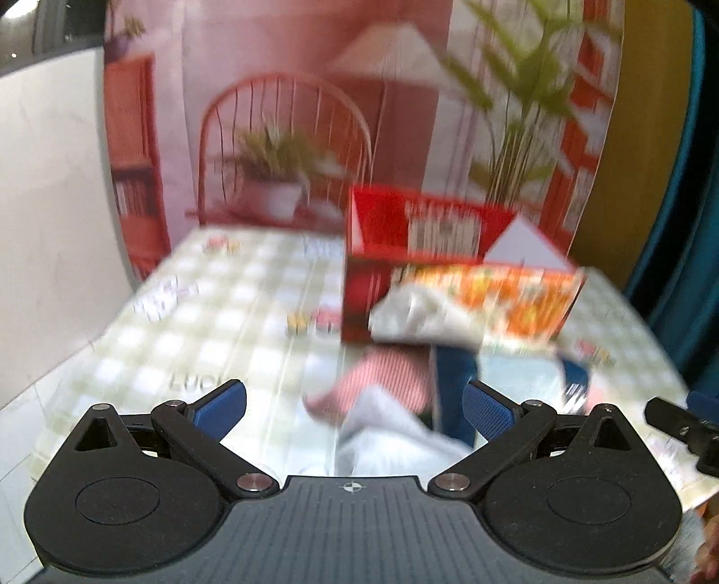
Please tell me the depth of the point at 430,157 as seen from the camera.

The point at 430,157 sits about 613 millimeters away.

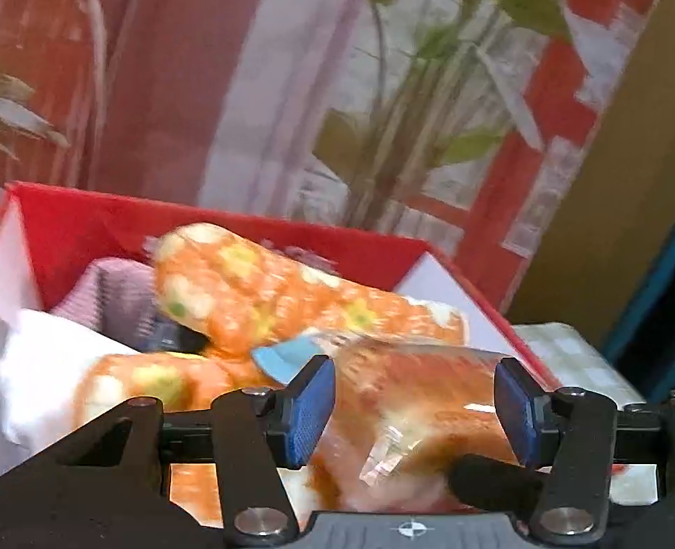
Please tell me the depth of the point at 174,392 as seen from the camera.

The point at 174,392 sits about 174 millimeters away.

